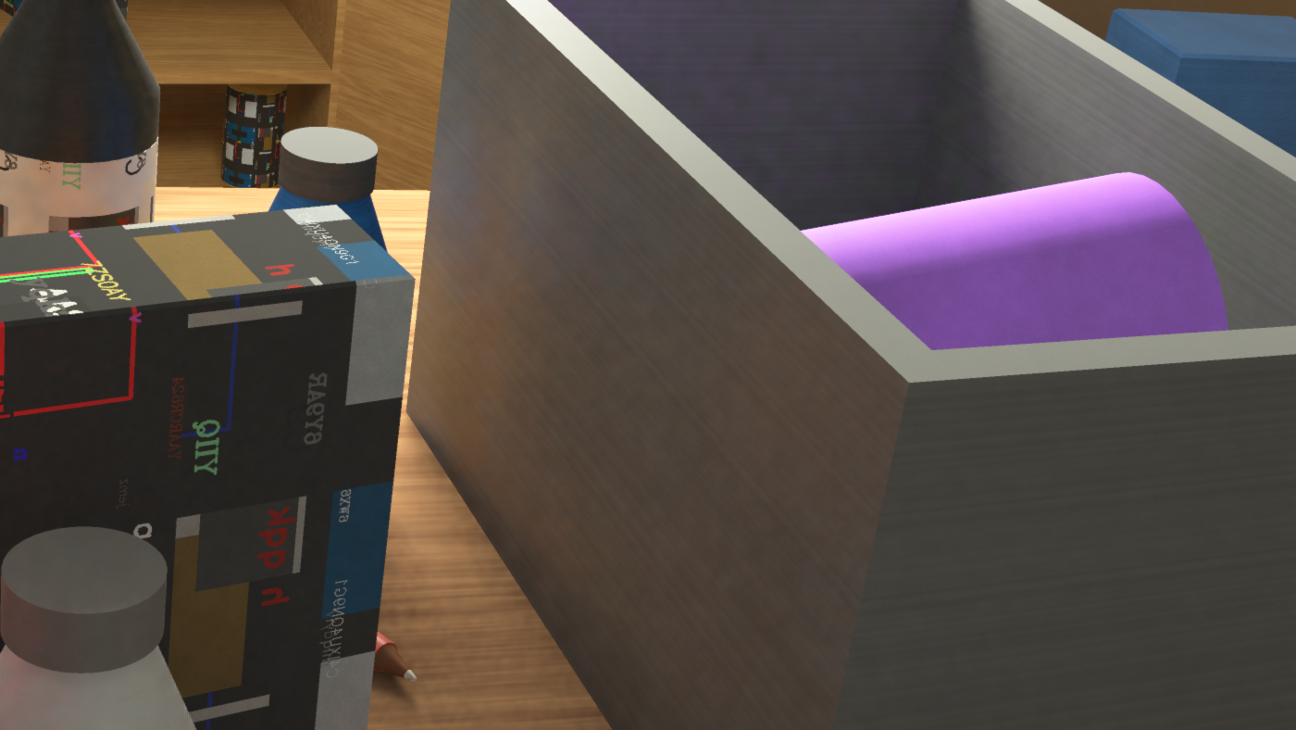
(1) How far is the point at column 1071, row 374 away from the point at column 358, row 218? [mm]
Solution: 270 mm
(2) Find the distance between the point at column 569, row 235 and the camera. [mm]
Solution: 643 mm
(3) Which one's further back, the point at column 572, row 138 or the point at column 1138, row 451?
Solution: the point at column 572, row 138
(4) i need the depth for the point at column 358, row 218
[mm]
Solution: 686 mm
